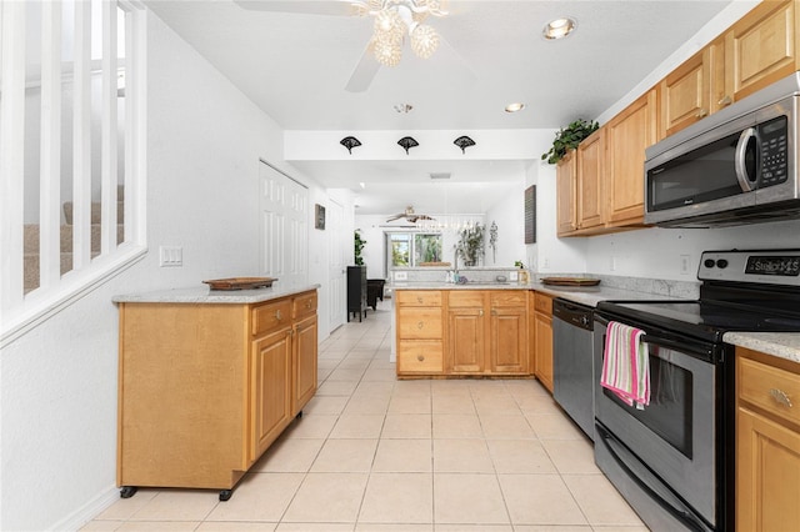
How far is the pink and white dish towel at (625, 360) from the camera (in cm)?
163.7
